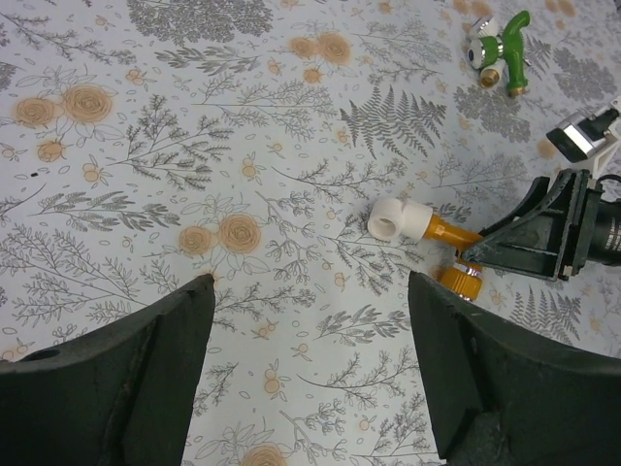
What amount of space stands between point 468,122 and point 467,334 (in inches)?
18.55

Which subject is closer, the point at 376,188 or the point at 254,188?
the point at 254,188

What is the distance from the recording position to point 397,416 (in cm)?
35.6

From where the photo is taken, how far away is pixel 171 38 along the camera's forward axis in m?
0.39

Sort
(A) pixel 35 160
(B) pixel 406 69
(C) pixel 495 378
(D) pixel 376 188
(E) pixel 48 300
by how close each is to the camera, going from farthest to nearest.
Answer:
(B) pixel 406 69 → (D) pixel 376 188 → (A) pixel 35 160 → (E) pixel 48 300 → (C) pixel 495 378

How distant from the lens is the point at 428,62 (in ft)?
1.66

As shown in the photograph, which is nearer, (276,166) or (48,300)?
(48,300)

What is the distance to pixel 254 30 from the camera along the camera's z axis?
427 millimetres

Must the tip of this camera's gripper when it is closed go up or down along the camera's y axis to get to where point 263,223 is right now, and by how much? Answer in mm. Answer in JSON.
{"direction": "up", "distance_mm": 30}

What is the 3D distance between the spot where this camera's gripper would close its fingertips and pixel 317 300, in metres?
0.22

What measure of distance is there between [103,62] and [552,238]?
44.8 cm

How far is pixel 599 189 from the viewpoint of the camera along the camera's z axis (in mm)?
328

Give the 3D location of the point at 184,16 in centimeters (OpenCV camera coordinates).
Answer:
(-14.0, -23.1, 40.2)

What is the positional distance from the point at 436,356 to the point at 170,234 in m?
0.28

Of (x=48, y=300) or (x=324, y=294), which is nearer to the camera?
(x=48, y=300)

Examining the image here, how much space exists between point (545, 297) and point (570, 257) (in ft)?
0.46

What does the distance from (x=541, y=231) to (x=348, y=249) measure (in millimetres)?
179

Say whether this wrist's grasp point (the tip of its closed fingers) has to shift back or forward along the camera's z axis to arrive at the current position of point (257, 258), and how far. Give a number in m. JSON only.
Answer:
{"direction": "forward", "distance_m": 0.205}

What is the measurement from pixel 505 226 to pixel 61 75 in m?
0.43

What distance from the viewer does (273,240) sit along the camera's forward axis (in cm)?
36.4

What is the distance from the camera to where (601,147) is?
1.103ft

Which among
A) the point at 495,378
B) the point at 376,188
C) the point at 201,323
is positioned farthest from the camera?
the point at 376,188

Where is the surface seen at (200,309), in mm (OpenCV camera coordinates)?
(-40, 26, 131)

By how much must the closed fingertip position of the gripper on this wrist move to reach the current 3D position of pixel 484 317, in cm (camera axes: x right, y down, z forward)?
(4.6, 0.2, -5.0)

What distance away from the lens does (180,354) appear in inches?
4.37

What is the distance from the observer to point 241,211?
0.36m

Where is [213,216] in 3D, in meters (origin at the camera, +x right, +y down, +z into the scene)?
(-0.095, -0.016, 0.352)
